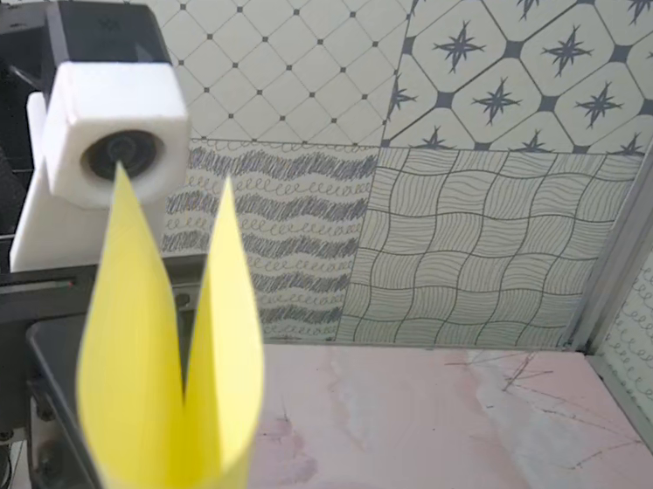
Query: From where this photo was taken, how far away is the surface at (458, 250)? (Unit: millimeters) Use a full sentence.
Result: The surface at (458, 250) has a depth from the camera of 833 millimeters.
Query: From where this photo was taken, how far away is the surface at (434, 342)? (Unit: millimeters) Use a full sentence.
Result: The surface at (434, 342) has a depth from the camera of 929 millimeters.
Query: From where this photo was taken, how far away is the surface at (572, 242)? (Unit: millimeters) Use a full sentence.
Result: The surface at (572, 242) has a depth from the camera of 858 millimeters.
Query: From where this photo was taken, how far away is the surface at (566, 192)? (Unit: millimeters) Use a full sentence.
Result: The surface at (566, 192) has a depth from the camera of 810 millimeters.
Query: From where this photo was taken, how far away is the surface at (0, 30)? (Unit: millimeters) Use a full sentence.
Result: The surface at (0, 30) has a depth from the camera of 196 millimeters.
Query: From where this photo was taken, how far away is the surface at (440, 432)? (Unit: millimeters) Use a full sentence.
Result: The surface at (440, 432) has a depth from the camera of 742 millimeters.
